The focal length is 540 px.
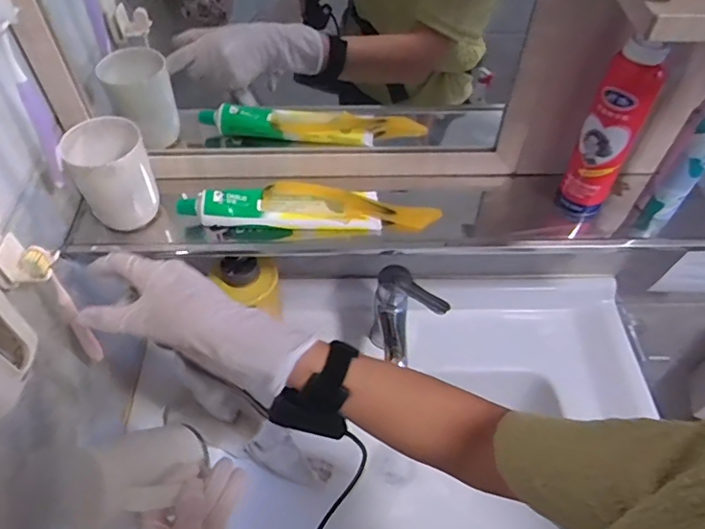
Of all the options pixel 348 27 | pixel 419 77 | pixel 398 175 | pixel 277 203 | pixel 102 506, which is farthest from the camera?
pixel 348 27

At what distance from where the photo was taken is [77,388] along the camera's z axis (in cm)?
57.5

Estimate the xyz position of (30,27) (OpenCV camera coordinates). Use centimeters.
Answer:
(-28.3, -20.8, 47.1)

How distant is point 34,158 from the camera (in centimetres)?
50.1

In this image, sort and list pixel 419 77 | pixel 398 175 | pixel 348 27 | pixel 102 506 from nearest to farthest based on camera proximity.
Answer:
pixel 102 506 → pixel 398 175 → pixel 419 77 → pixel 348 27

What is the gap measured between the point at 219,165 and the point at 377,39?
1.077 ft

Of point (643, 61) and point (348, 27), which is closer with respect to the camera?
point (643, 61)

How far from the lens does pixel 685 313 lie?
923 millimetres

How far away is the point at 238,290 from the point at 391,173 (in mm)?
231

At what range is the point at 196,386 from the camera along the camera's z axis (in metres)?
0.55

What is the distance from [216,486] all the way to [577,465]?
0.29 meters

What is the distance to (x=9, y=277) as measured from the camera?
436 mm

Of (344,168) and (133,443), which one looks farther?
(344,168)

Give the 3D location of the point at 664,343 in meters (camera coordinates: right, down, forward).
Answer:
(0.581, 0.147, 1.000)

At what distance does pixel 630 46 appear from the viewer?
445mm

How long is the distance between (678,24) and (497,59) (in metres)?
1.63

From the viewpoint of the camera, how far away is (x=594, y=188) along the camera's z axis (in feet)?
1.82

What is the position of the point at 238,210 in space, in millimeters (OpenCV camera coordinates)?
(-117, -55, 548)

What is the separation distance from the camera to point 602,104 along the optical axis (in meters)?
0.49

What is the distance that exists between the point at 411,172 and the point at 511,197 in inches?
4.69

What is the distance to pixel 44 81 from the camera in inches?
20.03

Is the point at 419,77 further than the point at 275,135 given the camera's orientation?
Yes

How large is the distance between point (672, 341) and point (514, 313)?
387mm
